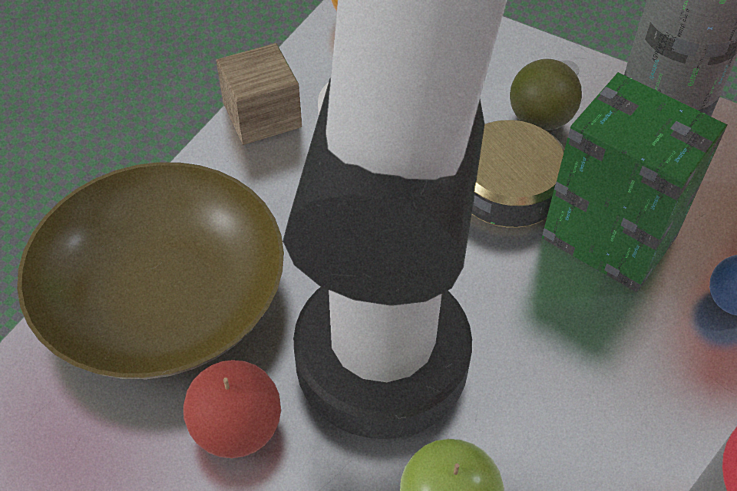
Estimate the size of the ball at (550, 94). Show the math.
Actual size ~ 5.5 cm
Edges: (513, 80), (579, 105)
Size in pixels = sqrt((579 - 513)**2 + (105 - 80)**2) = 71 px
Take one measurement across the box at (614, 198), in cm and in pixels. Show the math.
Actual size ~ 13.4 cm
Edges: (584, 262), (665, 94)
Size in pixels = sqrt((665 - 584)**2 + (262 - 94)**2) = 187 px
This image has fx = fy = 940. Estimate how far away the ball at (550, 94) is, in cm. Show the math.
Depth = focal length * actual size / size in pixels = 940 * 5.5 / 71 = 72.8 cm
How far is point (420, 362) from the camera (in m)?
0.59
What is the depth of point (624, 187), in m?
0.61
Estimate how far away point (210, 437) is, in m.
0.56
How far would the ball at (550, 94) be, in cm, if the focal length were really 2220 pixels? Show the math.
Depth = focal length * actual size / size in pixels = 2220 * 5.5 / 71 = 172.0 cm
